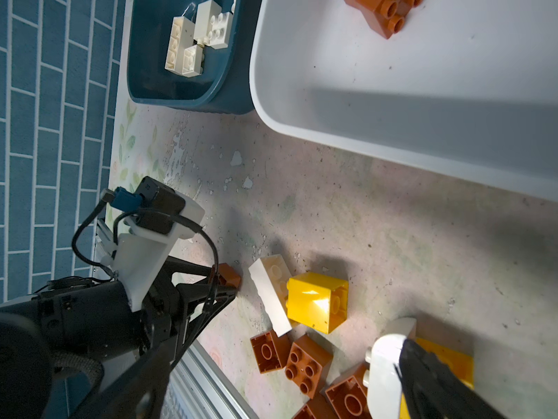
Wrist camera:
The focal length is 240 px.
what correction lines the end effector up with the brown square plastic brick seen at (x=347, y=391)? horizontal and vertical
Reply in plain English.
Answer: About 5.4 cm right and 10.5 cm down.
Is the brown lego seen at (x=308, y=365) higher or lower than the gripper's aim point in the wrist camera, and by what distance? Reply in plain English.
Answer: The brown lego seen at (x=308, y=365) is 10.1 cm down.
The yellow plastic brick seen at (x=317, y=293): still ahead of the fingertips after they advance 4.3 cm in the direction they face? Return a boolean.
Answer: true
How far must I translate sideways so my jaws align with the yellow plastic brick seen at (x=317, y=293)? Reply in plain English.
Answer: Around 3.0 cm right.
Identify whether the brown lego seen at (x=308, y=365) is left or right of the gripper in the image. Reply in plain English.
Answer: The brown lego seen at (x=308, y=365)? right.
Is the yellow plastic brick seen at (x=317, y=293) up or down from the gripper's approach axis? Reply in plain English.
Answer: For pointing at the yellow plastic brick seen at (x=317, y=293), the required vertical shift in the end effector's frame is down.
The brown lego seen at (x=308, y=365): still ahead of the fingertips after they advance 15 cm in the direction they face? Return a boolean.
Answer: false
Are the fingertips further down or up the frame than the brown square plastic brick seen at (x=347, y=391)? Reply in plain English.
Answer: In the frame, the fingertips appear further up.
